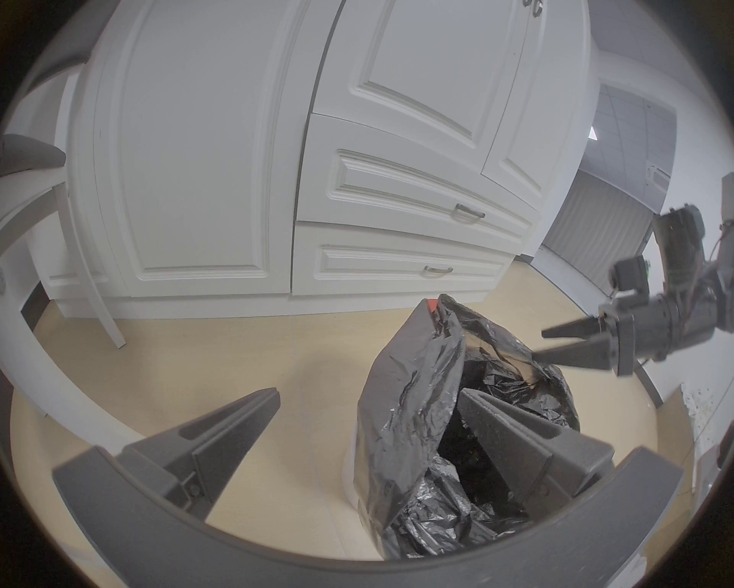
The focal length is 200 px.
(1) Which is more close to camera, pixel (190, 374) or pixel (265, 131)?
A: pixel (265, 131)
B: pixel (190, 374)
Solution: A
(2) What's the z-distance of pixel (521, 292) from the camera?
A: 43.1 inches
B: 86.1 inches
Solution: A
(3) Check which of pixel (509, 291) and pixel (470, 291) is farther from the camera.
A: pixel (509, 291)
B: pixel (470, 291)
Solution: A
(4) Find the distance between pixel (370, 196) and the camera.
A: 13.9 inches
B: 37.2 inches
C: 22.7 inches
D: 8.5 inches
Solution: A
